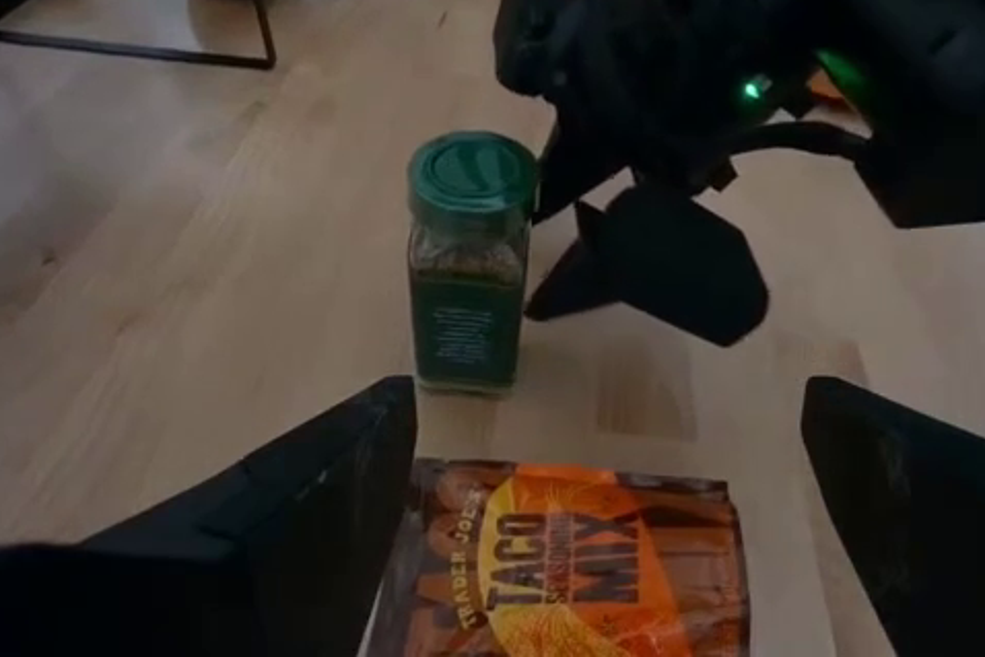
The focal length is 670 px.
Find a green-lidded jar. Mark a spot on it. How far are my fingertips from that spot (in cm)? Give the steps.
Where the fingertips would meet: pixel (614, 409), depth: about 11.0 cm
Green-lidded jar: pixel (472, 169), depth: about 21.7 cm
Ahead = object depth - fingertip depth = 21.7 - 11.0 = 10.7 cm
Right of the fingertips: about -3.6 cm
Down from the fingertips: about -5.9 cm
Straight-line distance = sqrt(ahead^2 + right^2 + down^2) = sqrt(10.7^2 + (-3.6)^2 + (-5.9)^2) = 12.7 cm
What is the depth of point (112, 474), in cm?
25.0
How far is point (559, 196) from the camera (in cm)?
32.0
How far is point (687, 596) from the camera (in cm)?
21.6
